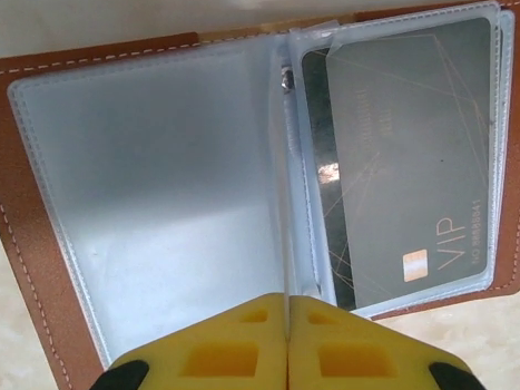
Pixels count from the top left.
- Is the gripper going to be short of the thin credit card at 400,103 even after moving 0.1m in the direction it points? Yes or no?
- No.
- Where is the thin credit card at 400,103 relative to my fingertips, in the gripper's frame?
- Right by 0.031m, up by 0.032m, forward by 0.046m.
